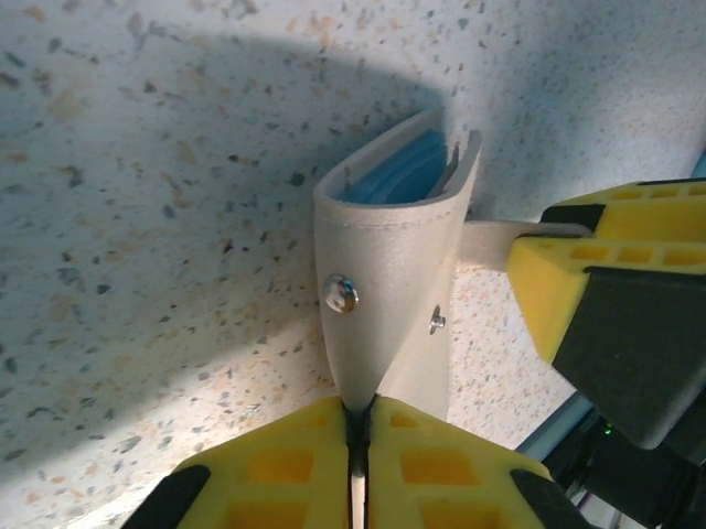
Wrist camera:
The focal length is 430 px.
How far is it from the blue credit card at [398, 176] over to point [562, 302], in cm? Answer in a sentence.

I get 5.9 cm.

How far is it from point [494, 398] over to point [224, 511], in cm? Answer in a sentence.

I get 19.7 cm.

How far is it from point [560, 82] over to point [93, 421], in cm? Answer in a sentence.

I get 19.3 cm.

How far is it from point [96, 299] over to point [74, 216], in cm? Answer in a sentence.

I get 1.6 cm.

distance from camera to the blue credit card at [398, 176], in cm? Answer in a sentence.

The camera is 10.9 cm from the blue credit card at [398, 176].

For this image, determine the depth of point [562, 302]. [cm] Answer in a sentence.

I'd estimate 12.1 cm.

Please verify whether the lens is less than 10 cm from point [74, 216].

Yes

